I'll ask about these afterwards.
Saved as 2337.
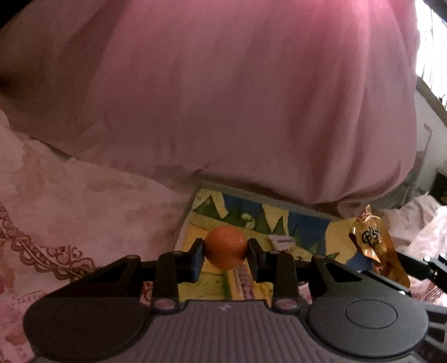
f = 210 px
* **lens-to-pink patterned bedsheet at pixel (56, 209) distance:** 22.7 cm
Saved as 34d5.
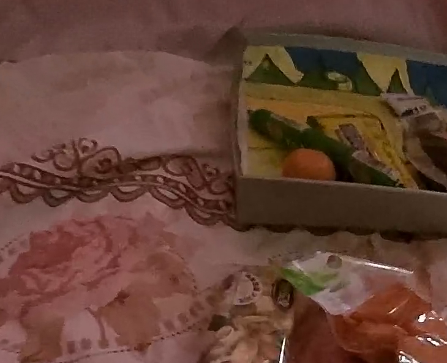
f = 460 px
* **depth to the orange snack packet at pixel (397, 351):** 17.9 cm
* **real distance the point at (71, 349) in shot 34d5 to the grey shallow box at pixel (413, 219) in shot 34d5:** 21.0 cm
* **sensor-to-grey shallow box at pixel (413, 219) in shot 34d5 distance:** 26.4 cm
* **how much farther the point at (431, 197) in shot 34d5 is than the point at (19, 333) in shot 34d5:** 4.8 cm
